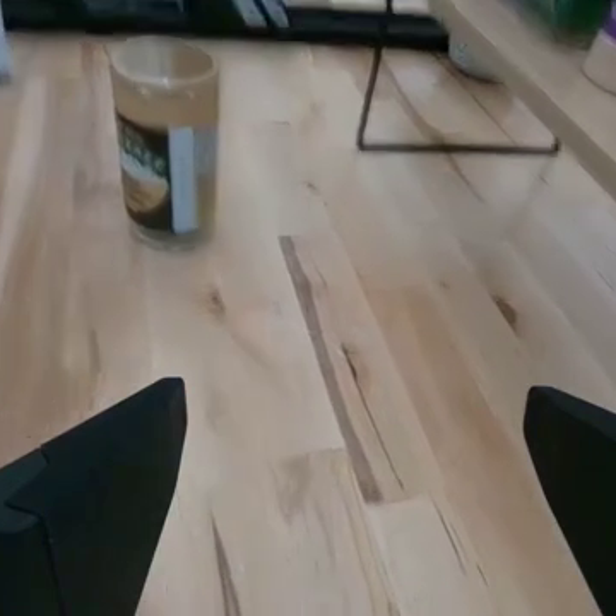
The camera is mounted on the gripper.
distance camera the tan cylinder at (165, 139)
(Unit: metres)
0.302m
Operator check: the tan cylinder at (165, 139) left or right of TCP?
Left
On the wrist camera, does the arm need to shift up or down to be pointed dead at the tan cylinder at (165, 139)?
Up
